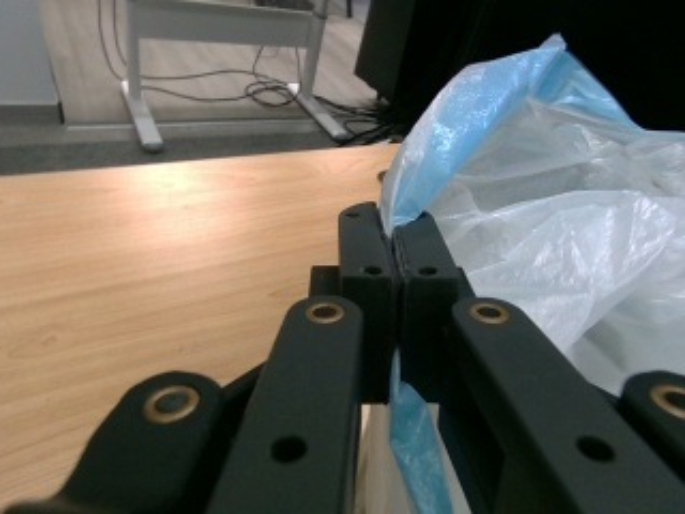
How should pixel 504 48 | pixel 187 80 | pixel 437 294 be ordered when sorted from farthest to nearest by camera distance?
pixel 187 80 > pixel 504 48 > pixel 437 294

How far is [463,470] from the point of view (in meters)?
0.078

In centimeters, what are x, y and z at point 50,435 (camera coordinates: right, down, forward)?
(-16.6, 10.2, 26.5)

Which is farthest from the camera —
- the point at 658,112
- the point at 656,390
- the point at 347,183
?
the point at 658,112

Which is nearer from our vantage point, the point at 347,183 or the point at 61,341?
the point at 61,341

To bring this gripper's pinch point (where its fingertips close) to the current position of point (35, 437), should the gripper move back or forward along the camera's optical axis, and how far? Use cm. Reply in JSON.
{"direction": "forward", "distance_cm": 15.5}

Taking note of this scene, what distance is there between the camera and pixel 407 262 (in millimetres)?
91

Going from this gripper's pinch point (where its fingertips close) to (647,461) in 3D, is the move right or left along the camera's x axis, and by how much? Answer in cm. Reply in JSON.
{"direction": "right", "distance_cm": 2.5}

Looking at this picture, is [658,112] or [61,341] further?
[658,112]

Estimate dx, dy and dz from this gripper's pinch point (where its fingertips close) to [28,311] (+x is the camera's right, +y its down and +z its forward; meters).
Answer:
(-0.223, 0.042, 0.215)

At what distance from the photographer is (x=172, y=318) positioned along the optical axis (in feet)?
1.132

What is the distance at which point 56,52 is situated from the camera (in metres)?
1.947

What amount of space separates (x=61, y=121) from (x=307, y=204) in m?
1.473

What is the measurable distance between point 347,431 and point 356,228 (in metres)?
0.058

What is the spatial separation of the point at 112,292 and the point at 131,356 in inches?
2.47

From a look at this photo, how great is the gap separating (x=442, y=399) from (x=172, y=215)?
1.284ft

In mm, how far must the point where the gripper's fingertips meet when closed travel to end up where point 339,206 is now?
401

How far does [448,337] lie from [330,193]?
44.9 cm

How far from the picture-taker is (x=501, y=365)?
65 millimetres

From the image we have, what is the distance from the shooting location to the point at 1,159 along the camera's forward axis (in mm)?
1393

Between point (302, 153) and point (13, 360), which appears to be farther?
point (302, 153)

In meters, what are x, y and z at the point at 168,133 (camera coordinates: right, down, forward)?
(-0.633, -0.448, 1.700)

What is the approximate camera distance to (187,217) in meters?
0.435

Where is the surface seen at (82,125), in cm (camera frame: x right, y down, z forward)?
(-88.8, -45.0, 159.9)

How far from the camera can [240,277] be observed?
0.392m

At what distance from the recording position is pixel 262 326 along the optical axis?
1.175 feet

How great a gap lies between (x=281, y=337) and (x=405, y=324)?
0.026m
